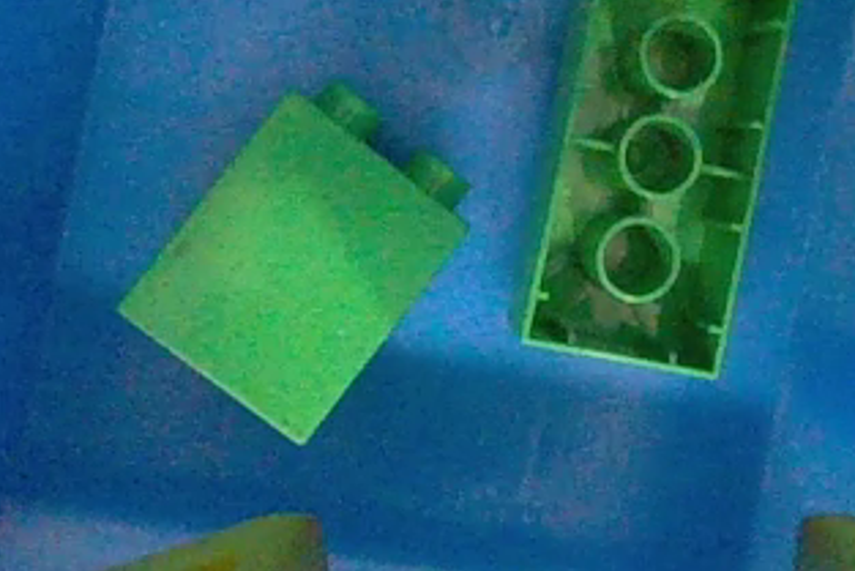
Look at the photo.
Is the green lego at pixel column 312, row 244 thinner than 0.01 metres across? no
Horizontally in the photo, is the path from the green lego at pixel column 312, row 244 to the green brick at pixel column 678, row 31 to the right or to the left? right
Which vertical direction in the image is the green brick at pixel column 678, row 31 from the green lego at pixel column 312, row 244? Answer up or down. up
